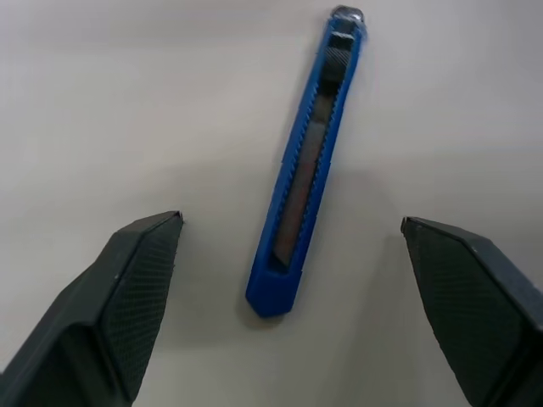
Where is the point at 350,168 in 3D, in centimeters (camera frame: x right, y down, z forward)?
(2.5, -1.2, 10.5)

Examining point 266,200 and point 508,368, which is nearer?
point 508,368

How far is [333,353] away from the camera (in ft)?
0.307

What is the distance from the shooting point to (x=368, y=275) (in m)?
0.099

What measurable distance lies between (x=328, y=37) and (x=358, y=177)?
4.9 cm

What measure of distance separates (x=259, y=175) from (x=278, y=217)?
0.051ft

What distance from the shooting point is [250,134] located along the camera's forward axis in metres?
0.108

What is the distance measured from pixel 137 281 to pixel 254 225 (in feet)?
0.135

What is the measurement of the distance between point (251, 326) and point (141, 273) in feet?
0.129

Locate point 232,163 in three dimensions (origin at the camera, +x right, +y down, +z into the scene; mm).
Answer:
(-12, -13, 105)

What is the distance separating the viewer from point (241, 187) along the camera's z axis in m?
0.104

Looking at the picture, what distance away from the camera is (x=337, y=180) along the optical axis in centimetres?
10.5

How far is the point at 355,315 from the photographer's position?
3.78 inches

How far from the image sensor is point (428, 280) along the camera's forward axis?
84 millimetres

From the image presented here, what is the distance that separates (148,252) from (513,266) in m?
0.077

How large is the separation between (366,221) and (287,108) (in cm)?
4.4

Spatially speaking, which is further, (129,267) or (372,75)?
(372,75)

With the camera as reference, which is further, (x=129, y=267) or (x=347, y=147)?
(x=347, y=147)

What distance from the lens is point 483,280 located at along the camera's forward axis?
6.5cm

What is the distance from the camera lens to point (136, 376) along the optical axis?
7.0 cm

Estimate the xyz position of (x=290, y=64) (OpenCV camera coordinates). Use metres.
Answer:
(0.007, -0.048, 0.113)
